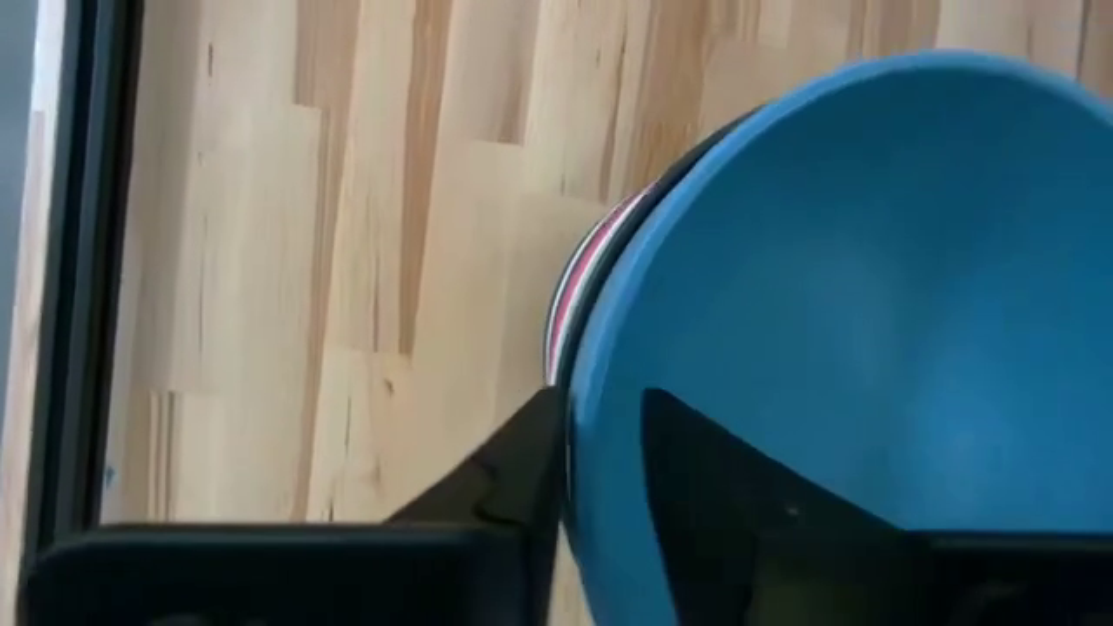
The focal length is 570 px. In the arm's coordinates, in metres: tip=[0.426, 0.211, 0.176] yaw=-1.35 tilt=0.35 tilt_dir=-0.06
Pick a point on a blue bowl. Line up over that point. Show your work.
Blue bowl: at (856, 294)
Where the gripper would land: (545, 349)
Error right in the picture ≈ 0.077 m
Error up in the picture ≈ 0.025 m
Picture right, in the arm's axes = (cos(yaw), sin(yaw)) = (cos(-1.35), sin(-1.35)) = (0.219, -0.976)
Picture up, in the arm's axes = (-sin(yaw), cos(yaw)) = (0.976, 0.219)
Move = error right · picture right + error up · picture up = 0.077 · (0.219, -0.976) + 0.025 · (0.976, 0.219) = (0.041, -0.070) m
New position = tip + move = (0.426, 0.211) + (0.041, -0.070) = (0.467, 0.141) m
Distance to move = √(0.041² + (-0.070)²) = 0.081 m
Lined up to begin with (within 0.02 m)? 0.081 ≥ 0.02, so no
